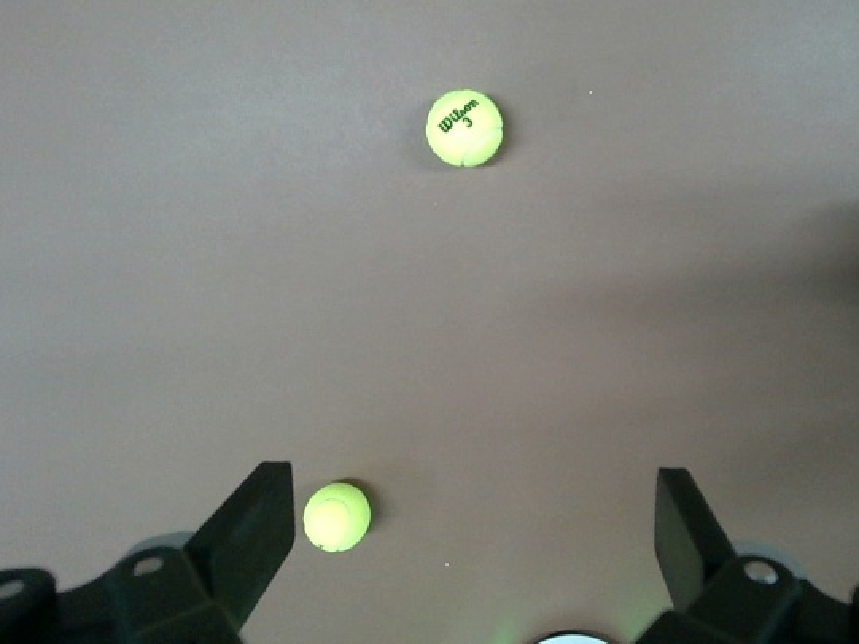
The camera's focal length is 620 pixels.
The tennis ball @ (465, 120) has a depth from the camera of 533 mm.
With the gripper as reference, the tennis ball @ (465, 120) sits to the left.
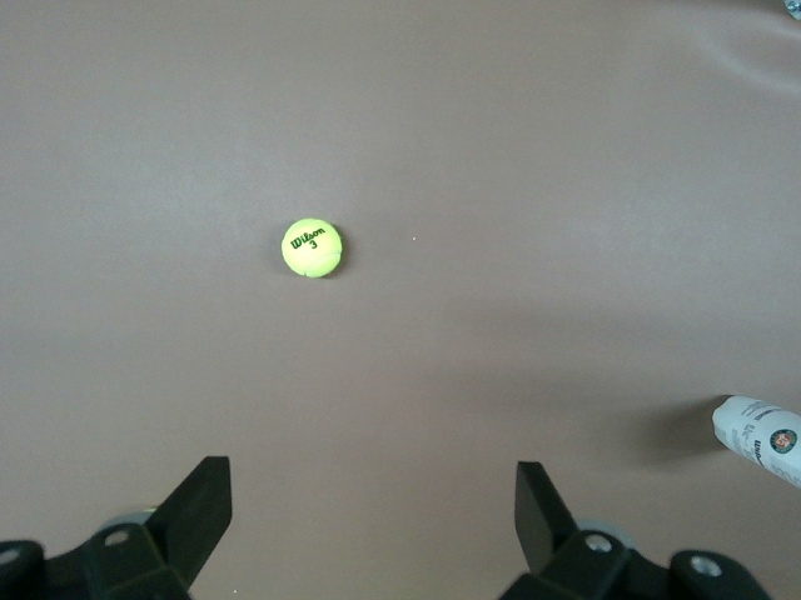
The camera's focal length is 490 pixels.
The tennis ball @ (313, 243) has a depth from the camera of 544 mm.
With the gripper as reference, the tennis ball @ (313, 243) sits to the left.
